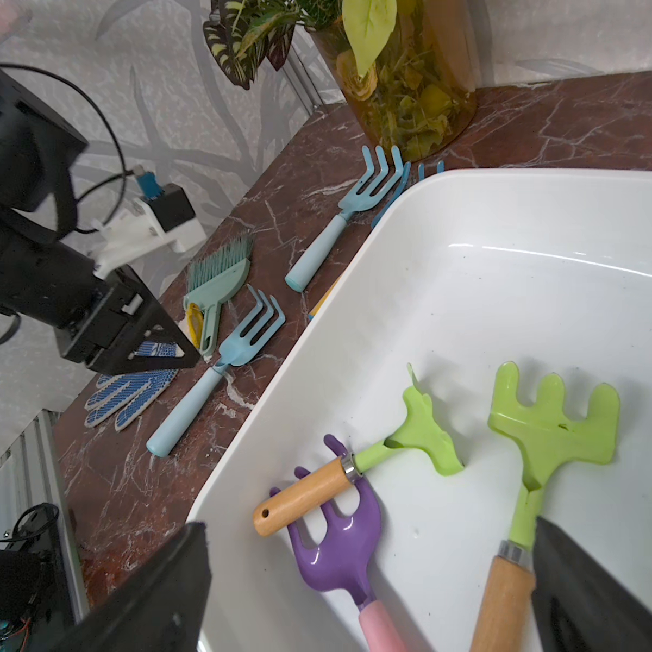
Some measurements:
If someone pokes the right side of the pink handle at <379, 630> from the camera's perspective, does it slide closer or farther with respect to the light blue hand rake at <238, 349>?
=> Closer
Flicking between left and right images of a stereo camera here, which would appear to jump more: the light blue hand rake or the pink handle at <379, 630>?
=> The pink handle
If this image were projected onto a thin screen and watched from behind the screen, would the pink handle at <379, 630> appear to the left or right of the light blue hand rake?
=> Left
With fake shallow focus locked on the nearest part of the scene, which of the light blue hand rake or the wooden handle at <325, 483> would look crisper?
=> The wooden handle
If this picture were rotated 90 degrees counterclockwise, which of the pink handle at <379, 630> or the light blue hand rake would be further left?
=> The light blue hand rake
